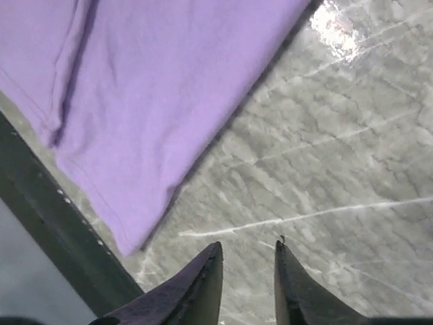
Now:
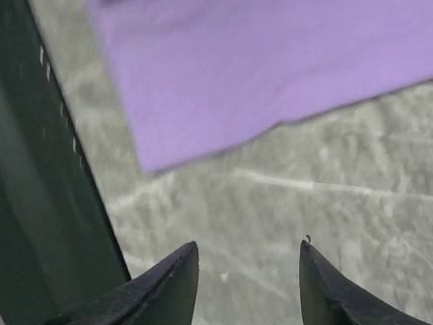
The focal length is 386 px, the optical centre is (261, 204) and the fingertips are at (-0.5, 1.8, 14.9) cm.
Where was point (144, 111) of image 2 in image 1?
[107, 210]
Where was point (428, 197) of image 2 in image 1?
[339, 208]
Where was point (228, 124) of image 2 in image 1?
[147, 201]
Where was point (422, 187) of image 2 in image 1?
[327, 199]
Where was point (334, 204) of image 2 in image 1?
[259, 242]
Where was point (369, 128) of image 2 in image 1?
[242, 159]
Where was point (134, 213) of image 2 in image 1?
[150, 283]
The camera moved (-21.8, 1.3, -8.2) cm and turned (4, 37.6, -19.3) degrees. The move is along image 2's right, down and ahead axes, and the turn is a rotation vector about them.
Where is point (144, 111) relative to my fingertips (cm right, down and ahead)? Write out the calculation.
Same point in image 1: (107, 210)
Lens distortion: small
With the camera's turn undone = (107, 210) rotated by (-4, -37.6, 19.3) degrees = (-371, 94)
Parallax in x = -371 - 144 = -515 px
Pixels from centre = -371 - 261 = -632 px
Depth = (focal length * move right - pixels from centre * move ahead) / parallax = (386 * (-21.8) - (-632) * (-8.2)) / (-515) = (-8414.8 - 5182.4) / (-515) = -13597.2 / (-515) = 26.4 cm
Right of the camera = (x - centre x) * depth / focal length = (144 - 261) * 26.4 / 386 = -8.0 cm
Down from the camera = (y - centre y) * depth / focal length = (111 - 204) * 26.4 / 386 = -6.4 cm
From the fingertips = (right, down, depth) - fingertips = (-8.0, -6.4, 26.4) - (-0.5, 1.8, 14.9) = (-7.5, -8.2, 11.5) cm
Is that point where the fingertips would close? no
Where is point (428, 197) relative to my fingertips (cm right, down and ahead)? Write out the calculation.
Same point in image 1: (339, 208)
Lens distortion: small
With the camera's turn undone = (339, 208) rotated by (-4, -37.6, 19.3) degrees = (65, 219)
Parallax in x = 65 - 428 = -363 px
Pixels from centre = 65 - 261 = -196 px
Depth = (focal length * move right - pixels from centre * move ahead) / parallax = (386 * (-21.8) - (-196) * (-8.2)) / (-363) = (-8414.8 - 1607.2) / (-363) = -10022 / (-363) = 27.6 cm
Right of the camera = (x - centre x) * depth / focal length = (428 - 261) * 27.6 / 386 = 11.9 cm
Down from the camera = (y - centre y) * depth / focal length = (197 - 204) * 27.6 / 386 = -0.5 cm
From the fingertips = (right, down, depth) - fingertips = (11.9, -0.5, 27.6) - (-0.5, 1.8, 14.9) = (12.4, -2.3, 12.7) cm
Is that point where the fingertips would close? no
